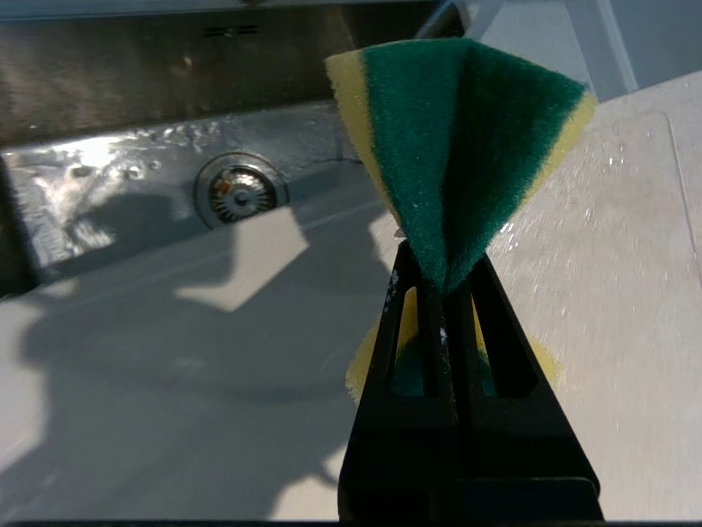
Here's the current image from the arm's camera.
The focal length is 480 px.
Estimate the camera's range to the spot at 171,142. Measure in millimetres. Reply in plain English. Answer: It's about 619 mm away.
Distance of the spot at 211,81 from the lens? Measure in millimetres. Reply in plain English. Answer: That's 568 mm.
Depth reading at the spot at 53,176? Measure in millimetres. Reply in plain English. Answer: Somewhere near 564 mm.
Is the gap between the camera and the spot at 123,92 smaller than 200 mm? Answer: No
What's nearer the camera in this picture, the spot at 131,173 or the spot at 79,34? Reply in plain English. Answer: I'd say the spot at 79,34.
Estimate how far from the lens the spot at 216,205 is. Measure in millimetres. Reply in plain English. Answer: 628 mm, roughly.
